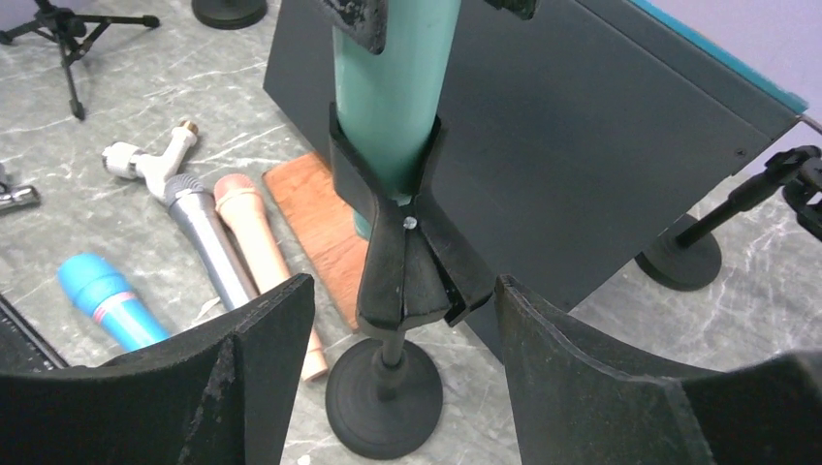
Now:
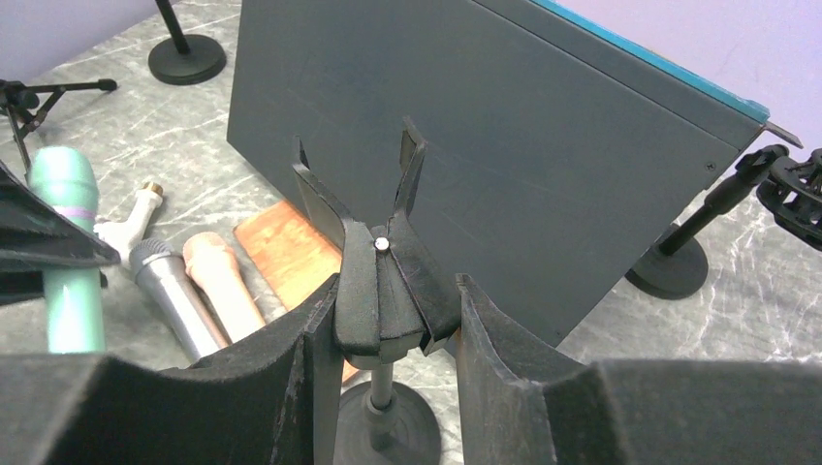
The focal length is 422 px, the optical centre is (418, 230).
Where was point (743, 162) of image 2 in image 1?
[774, 160]
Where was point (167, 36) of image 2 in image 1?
out of view
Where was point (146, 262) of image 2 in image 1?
[179, 195]
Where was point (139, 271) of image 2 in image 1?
[171, 204]
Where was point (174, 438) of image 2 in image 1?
on the gripper
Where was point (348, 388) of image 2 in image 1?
[357, 341]
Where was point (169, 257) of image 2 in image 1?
[200, 193]
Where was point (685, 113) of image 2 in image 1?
[723, 98]
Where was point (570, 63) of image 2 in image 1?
[615, 38]
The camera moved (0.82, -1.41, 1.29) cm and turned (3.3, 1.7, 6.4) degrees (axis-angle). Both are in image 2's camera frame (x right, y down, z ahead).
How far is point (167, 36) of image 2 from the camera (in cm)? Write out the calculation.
Same point in image 1: out of view, so can't triangulate
Depth by eye: about 68.4 cm
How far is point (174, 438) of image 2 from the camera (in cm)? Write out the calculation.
Same point in image 1: it moves with the camera, so can't triangulate
Depth by eye: about 4.7 cm
